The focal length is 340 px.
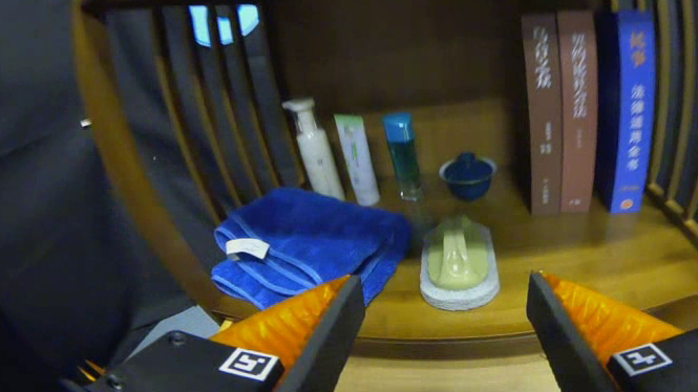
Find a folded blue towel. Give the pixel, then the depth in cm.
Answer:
(307, 244), 33.5 cm

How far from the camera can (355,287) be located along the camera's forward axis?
0.14 m

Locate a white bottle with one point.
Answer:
(316, 151)

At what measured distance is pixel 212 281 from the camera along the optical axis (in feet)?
1.18

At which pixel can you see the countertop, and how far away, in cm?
(606, 257), 26.9 cm

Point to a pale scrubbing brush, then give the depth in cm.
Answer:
(459,264), 28.2 cm

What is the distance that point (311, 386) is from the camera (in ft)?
0.28

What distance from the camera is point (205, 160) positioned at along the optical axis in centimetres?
38.3

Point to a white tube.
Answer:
(357, 158)

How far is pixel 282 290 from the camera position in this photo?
0.32m

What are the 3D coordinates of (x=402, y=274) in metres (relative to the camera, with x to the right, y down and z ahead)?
(0.052, 0.095, 0.352)

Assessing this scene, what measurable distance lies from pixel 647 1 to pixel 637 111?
6.51 inches

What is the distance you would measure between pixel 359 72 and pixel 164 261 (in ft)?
1.31

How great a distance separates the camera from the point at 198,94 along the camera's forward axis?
0.35 metres

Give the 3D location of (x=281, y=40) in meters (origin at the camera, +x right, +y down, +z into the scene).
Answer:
(-0.124, -0.276, 0.497)

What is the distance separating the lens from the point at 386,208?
485 mm

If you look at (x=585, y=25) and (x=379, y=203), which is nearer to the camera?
(x=585, y=25)

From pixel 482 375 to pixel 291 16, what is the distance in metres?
0.62

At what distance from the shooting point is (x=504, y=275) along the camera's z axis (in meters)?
0.30

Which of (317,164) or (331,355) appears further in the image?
(317,164)

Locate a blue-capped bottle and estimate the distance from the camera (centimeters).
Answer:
(402, 156), 44.9 centimeters

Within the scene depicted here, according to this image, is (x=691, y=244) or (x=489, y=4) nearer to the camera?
(x=691, y=244)

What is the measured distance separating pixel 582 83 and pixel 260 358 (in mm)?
352
